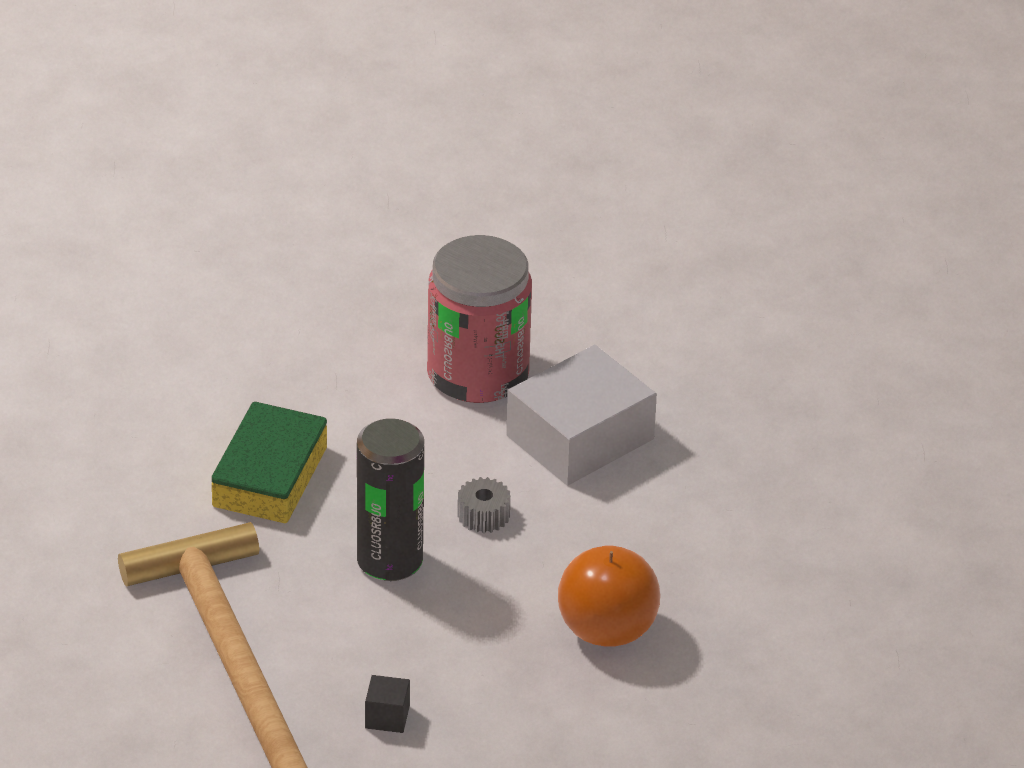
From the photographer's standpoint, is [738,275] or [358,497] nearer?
[358,497]

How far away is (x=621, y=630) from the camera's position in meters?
3.28

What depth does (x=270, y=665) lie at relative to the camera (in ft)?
10.82

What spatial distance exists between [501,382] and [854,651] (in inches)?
15.81

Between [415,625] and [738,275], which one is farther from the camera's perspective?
[738,275]

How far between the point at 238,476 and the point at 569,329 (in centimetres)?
35.8

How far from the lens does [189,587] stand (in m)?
3.34

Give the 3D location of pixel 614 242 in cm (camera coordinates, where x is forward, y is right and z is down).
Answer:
(370.6, 9.0, -12.4)

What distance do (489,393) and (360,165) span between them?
1.133 ft

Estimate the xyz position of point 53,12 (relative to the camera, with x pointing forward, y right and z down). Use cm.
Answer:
(394.3, -42.8, -34.7)

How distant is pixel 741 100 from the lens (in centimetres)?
386.6

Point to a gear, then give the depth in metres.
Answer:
[484, 505], 3.411 metres

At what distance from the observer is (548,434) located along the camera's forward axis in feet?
11.33

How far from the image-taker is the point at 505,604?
11.014ft

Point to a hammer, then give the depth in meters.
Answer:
[221,623], 3.297 meters

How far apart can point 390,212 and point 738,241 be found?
12.13 inches

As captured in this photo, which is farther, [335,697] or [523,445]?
[523,445]

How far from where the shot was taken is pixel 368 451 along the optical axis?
3.29 m

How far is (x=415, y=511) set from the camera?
10.931ft
